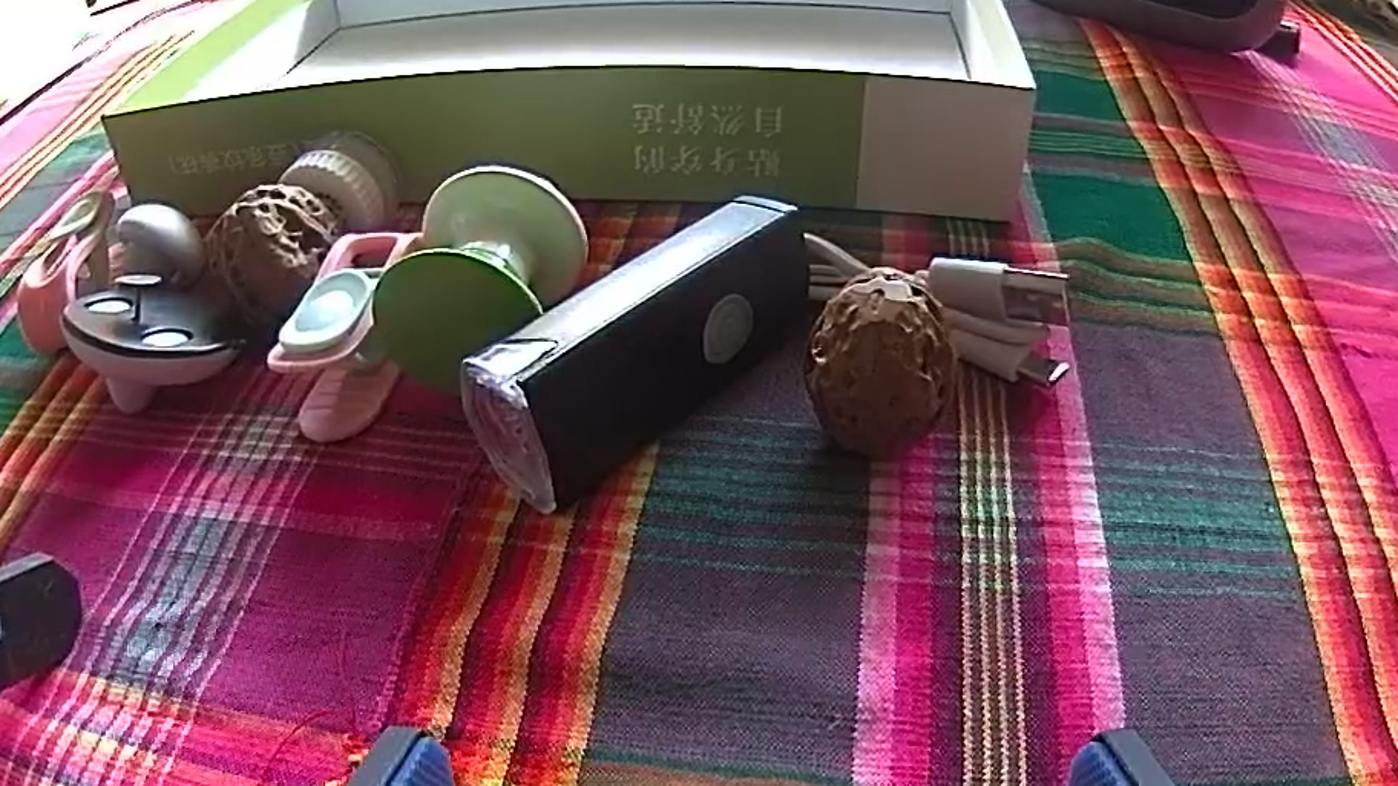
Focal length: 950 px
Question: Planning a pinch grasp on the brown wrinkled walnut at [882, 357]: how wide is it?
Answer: Roughly 2.4 cm

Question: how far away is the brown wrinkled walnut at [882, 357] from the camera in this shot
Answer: Roughly 14.0 cm

